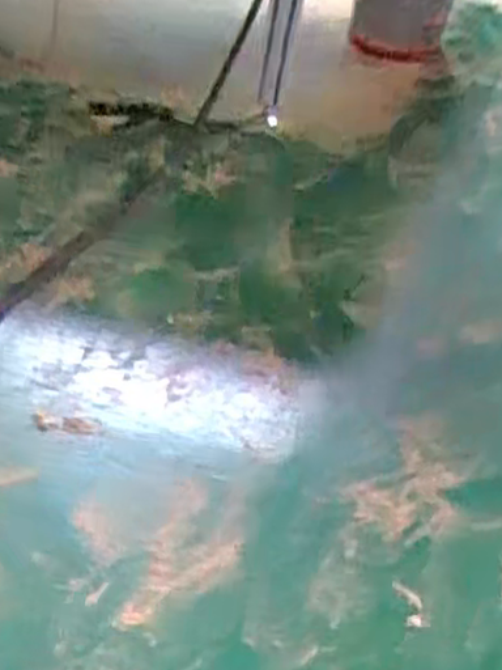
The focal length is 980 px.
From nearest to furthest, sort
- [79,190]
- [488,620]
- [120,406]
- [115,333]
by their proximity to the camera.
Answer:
[488,620] < [120,406] < [115,333] < [79,190]

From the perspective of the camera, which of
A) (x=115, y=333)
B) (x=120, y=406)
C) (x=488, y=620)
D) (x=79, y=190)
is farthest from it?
(x=79, y=190)

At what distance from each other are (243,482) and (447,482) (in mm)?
424

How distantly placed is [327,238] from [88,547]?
4.256ft

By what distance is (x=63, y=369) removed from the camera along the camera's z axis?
219.6cm

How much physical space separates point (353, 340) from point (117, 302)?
1.949 feet

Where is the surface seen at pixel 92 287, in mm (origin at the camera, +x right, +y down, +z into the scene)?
(-409, -120, 2532)

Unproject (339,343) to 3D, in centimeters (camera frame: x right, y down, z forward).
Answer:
(22.6, 2.8, 262.0)

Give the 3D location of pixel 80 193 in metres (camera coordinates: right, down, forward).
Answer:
(-0.485, -0.394, 2.828)

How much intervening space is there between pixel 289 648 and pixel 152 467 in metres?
0.531

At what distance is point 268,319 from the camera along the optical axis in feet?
8.593

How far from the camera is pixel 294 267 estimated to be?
277.5 cm

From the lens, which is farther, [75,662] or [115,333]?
[115,333]

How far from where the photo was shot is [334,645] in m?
1.658

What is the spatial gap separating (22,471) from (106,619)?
1.318ft

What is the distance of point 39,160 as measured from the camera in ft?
9.346

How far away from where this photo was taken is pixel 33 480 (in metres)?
1.886

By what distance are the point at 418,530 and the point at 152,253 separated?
1.284 m

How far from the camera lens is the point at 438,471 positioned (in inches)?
81.59

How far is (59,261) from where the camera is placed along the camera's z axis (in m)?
2.646

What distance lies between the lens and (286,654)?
5.329 ft

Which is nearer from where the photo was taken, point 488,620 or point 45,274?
point 488,620

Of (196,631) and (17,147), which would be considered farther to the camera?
(17,147)
